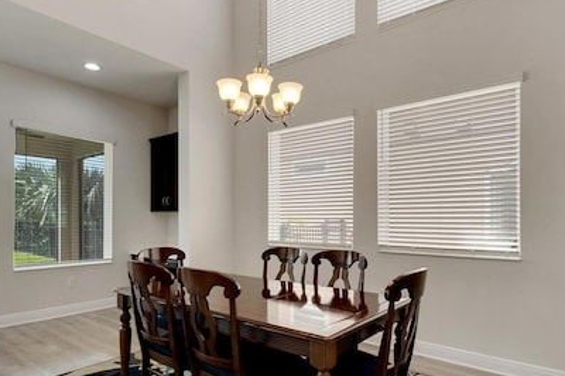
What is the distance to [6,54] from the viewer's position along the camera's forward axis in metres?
4.09

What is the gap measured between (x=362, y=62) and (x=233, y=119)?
5.85ft

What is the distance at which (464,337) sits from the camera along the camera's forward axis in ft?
10.3

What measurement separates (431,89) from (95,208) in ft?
14.4

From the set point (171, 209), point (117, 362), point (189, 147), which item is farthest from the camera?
point (171, 209)

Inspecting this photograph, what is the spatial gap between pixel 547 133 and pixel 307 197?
86.7 inches

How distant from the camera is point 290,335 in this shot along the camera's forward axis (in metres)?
1.65

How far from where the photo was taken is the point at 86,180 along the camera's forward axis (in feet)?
16.7

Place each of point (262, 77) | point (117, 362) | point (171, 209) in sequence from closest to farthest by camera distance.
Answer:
point (262, 77)
point (117, 362)
point (171, 209)

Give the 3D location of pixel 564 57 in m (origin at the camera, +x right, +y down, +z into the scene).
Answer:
(2.02, -0.93, 2.86)

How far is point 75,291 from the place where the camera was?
4781mm

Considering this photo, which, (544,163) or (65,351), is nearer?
(544,163)

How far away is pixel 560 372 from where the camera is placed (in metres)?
2.72

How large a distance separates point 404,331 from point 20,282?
4441 millimetres

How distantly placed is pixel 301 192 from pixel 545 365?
8.59 ft

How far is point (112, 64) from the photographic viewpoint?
430 cm

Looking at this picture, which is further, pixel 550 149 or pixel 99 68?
pixel 99 68

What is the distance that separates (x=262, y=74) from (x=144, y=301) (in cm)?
160

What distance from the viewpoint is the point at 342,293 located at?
93.8 inches

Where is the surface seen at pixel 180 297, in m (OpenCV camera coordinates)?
(-0.53, 0.57, 1.91)

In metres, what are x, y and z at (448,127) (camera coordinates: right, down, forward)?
(1.41, -0.50, 3.32)

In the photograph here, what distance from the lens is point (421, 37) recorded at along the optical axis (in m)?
3.51
